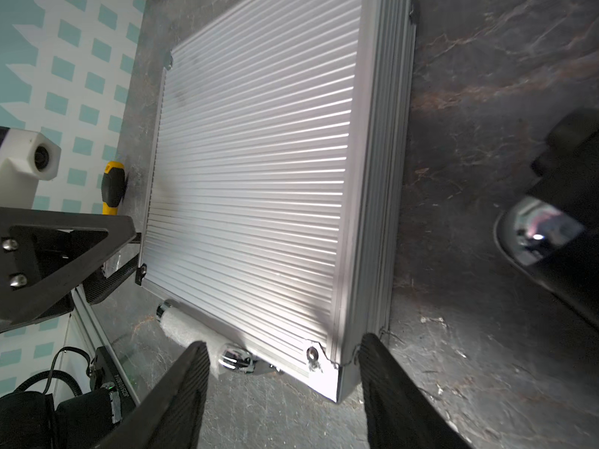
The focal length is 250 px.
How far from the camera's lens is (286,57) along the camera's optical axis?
0.457ft

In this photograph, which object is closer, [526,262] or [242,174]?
[526,262]

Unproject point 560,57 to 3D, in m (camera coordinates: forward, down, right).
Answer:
(0.126, -0.073, 0.122)

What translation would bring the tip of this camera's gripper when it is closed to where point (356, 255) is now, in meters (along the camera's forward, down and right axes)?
(0.014, -0.036, 0.031)

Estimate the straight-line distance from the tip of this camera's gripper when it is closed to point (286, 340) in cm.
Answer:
2.7

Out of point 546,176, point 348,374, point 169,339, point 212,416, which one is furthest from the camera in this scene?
point 169,339

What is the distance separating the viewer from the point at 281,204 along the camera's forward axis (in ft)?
0.43

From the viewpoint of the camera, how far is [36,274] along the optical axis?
13.9cm

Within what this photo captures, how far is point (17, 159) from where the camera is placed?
0.17 metres

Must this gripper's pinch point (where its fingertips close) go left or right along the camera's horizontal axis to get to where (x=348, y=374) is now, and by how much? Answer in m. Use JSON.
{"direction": "right", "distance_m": 0.028}

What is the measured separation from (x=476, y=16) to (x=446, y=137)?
0.207 ft

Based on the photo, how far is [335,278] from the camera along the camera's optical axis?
11.2 centimetres

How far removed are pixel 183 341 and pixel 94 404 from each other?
28.9 centimetres

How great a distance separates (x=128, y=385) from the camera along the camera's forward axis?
1.124ft

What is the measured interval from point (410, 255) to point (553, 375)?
0.07m

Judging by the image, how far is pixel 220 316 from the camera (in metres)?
0.15

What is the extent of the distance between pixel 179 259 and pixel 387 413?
0.527 feet

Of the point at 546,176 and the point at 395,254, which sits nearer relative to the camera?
the point at 546,176

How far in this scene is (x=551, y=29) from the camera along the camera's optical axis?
0.13 m

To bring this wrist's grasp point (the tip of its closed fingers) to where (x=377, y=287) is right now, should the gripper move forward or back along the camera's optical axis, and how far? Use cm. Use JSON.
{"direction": "forward", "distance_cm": 3.6}

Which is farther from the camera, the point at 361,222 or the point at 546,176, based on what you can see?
the point at 361,222

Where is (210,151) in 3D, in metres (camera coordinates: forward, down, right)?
(0.171, -0.048, -0.063)

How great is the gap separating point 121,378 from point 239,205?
1.233ft

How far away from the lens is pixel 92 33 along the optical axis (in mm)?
438

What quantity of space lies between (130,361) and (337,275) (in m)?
0.38

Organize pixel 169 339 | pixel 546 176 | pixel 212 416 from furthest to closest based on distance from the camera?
pixel 169 339 > pixel 212 416 > pixel 546 176

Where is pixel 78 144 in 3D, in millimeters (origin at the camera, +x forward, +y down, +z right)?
(462, -149, -443)
